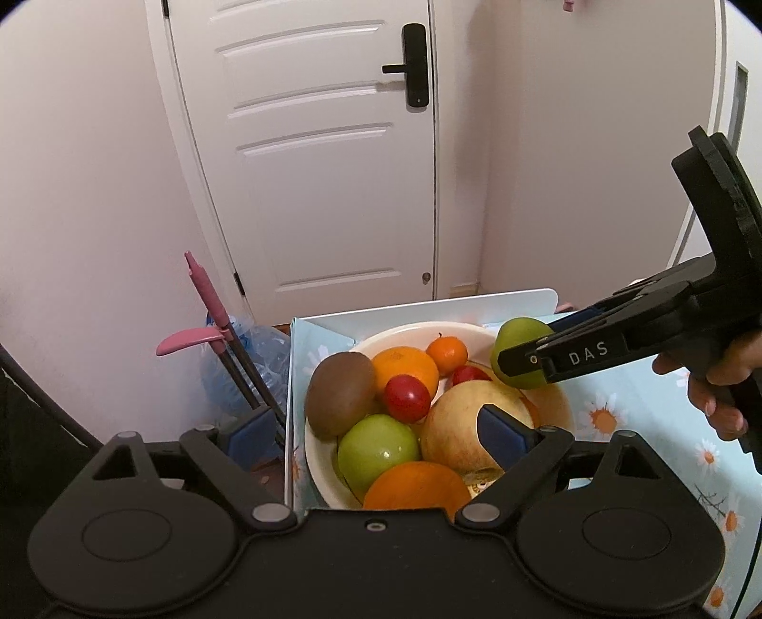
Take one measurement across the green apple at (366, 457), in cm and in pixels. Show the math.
True size: about 5.5 cm
Endpoints: (341, 477), (408, 425)
Size in pixels = sqrt((408 - 341)^2 + (477 - 425)^2) = 85 px
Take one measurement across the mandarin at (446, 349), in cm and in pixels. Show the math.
True size: about 3.0 cm
Endpoints: (439, 337), (457, 368)
Size in pixels = sqrt((457 - 439)^2 + (368 - 337)^2) = 36 px
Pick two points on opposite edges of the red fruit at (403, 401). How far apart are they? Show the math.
True size: about 3.0 cm
Endpoints: (390, 415), (422, 383)
Size in pixels = sqrt((422 - 390)^2 + (415 - 383)^2) = 45 px
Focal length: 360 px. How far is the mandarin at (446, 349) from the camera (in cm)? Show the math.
Depth = focal length * true size / size in pixels = 360 * 3.0 / 36 = 30.0 cm
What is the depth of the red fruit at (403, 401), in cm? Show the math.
Depth = focal length * true size / size in pixels = 360 * 3.0 / 45 = 24.0 cm
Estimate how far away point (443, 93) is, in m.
0.899
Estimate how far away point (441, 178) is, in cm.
111.0
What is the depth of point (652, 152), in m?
0.390
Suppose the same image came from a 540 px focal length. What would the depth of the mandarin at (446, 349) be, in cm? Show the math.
Depth = focal length * true size / size in pixels = 540 * 3.0 / 36 = 45.0 cm
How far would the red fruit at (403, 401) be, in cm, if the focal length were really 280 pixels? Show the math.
Depth = focal length * true size / size in pixels = 280 * 3.0 / 45 = 18.7 cm
